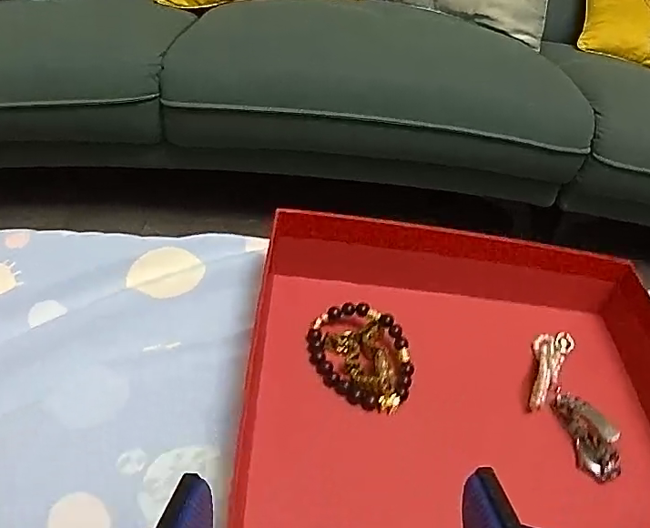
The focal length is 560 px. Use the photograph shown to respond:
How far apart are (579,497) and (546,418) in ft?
0.173

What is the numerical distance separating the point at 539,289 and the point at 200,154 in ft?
2.180

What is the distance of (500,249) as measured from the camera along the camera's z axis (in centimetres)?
34.6

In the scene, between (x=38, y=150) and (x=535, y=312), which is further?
(x=38, y=150)

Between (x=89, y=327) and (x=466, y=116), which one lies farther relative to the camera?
(x=466, y=116)

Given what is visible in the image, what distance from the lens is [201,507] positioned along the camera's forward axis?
0.105 m

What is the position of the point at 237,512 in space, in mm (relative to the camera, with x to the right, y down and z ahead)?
(-35, 94, 200)

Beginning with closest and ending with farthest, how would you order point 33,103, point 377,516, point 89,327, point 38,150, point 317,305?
point 377,516 < point 89,327 < point 317,305 < point 33,103 < point 38,150

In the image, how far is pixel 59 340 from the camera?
0.961ft

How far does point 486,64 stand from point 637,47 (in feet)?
1.662

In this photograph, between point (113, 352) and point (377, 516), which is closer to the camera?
point (377, 516)

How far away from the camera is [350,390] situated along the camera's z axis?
0.938ft

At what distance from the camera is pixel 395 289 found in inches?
14.31

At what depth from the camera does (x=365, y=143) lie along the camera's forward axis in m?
0.859

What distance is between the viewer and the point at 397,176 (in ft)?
3.024

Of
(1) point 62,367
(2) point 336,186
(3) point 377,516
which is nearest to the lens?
(3) point 377,516

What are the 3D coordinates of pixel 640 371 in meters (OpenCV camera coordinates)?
(0.200, 0.063, 0.314)

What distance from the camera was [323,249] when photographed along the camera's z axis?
34.8 cm

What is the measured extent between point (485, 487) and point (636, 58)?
1.320 meters

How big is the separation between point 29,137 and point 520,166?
0.810 meters

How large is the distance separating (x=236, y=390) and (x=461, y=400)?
0.122m

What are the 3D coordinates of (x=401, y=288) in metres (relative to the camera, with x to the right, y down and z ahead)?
(0.049, 0.015, 0.364)

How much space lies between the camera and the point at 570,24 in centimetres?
119.2
